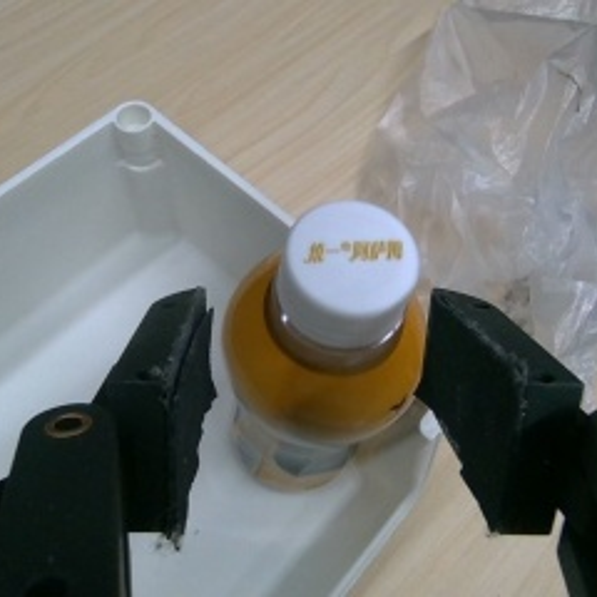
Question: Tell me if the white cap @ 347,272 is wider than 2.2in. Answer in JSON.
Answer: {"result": false}

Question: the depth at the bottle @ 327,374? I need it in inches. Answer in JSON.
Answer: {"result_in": 5.2}

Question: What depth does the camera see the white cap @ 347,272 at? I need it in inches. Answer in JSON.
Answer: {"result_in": 4.5}

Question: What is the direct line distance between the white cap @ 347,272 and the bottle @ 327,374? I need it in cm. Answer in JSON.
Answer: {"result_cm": 3.1}

